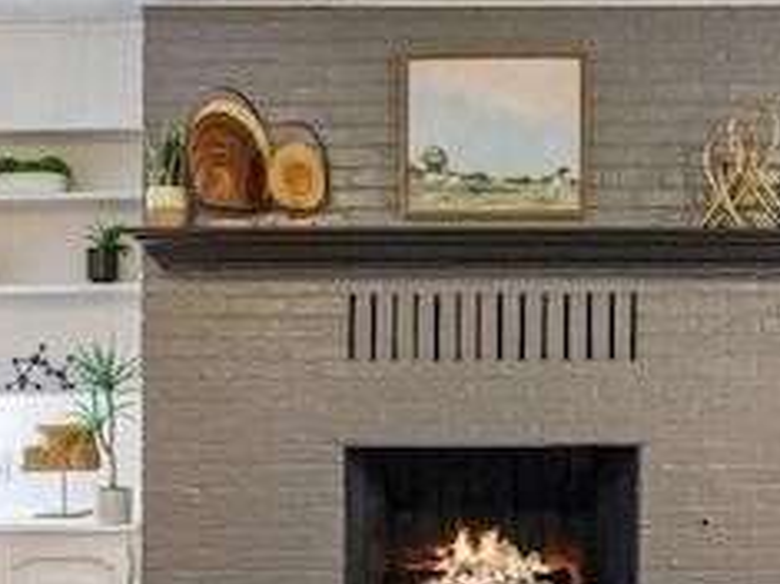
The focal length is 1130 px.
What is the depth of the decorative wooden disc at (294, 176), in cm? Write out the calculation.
Edge pixels: (298, 124), (298, 217)
True span ≈ 31.0 cm
Span in the image = 217 − 124 = 93 px
Depth = focal length × true span ÷ span in the image = 1130 × 31.0 ÷ 93 = 376.7 cm
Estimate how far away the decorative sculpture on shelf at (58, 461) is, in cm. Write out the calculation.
Edge pixels: (61, 421), (61, 519)
True span ≈ 35.5 cm
Span in the image = 519 − 421 = 98 px
Depth = focal length × true span ÷ span in the image = 1130 × 35.5 ÷ 98 = 409.3 cm
